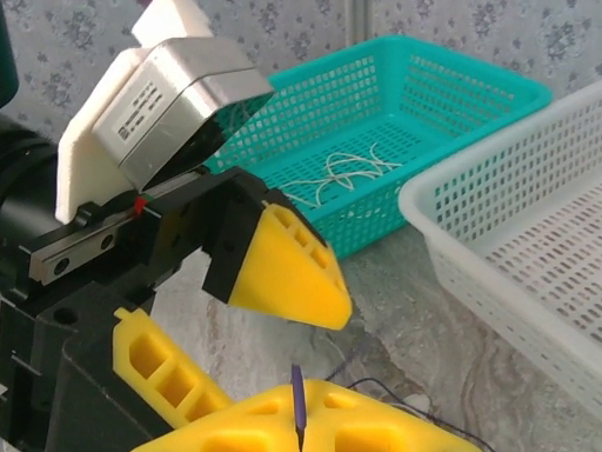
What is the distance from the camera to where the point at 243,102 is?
0.441 feet

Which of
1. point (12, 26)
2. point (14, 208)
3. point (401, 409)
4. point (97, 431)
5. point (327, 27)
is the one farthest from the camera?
point (327, 27)

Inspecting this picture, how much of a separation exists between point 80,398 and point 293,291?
114 millimetres

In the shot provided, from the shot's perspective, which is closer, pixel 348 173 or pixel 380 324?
pixel 380 324

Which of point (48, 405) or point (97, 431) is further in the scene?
point (48, 405)

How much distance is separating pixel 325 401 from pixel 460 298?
358mm

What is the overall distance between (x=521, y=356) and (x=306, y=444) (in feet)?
1.213

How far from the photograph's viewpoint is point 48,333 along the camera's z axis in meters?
0.116

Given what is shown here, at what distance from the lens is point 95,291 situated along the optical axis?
130 millimetres

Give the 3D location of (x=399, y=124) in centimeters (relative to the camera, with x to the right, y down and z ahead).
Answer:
(13.7, -14.1, 64.2)

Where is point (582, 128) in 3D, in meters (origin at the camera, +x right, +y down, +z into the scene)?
(0.292, -0.101, 0.477)

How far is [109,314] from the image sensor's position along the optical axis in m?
0.125

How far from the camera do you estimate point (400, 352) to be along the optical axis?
39.2cm

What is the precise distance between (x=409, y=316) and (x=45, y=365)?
34.4cm

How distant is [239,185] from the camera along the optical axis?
207mm

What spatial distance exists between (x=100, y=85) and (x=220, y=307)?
0.336 meters

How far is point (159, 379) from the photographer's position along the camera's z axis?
0.392 ft

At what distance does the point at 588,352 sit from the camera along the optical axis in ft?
0.867

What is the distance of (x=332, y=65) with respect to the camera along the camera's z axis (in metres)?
0.593

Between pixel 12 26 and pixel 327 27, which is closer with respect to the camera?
pixel 12 26

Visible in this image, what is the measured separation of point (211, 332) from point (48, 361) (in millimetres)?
313

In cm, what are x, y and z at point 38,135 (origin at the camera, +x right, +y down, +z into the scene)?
(-10.9, -3.7, 18.9)

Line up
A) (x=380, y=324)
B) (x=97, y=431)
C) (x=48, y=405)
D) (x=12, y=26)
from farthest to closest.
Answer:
(x=12, y=26), (x=380, y=324), (x=48, y=405), (x=97, y=431)
